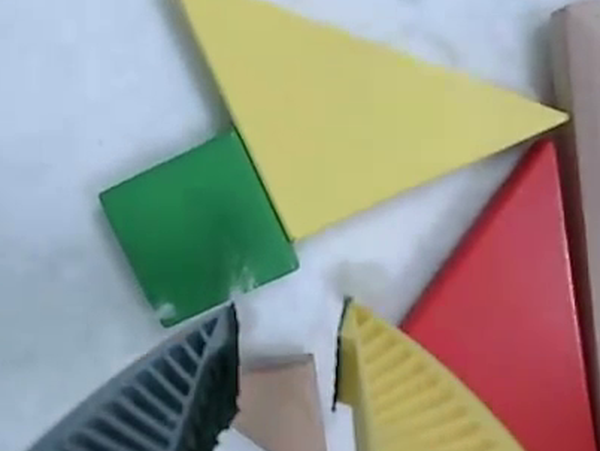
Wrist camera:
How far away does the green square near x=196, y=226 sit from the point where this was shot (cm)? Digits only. 15.6
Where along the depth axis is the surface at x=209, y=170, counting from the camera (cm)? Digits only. 15.5
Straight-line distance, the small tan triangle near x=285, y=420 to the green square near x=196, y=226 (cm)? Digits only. 5.3
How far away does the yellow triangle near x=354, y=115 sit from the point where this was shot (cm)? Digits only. 15.5
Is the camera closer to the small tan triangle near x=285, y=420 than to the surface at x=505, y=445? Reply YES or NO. NO
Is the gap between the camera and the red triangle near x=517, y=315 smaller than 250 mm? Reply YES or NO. YES
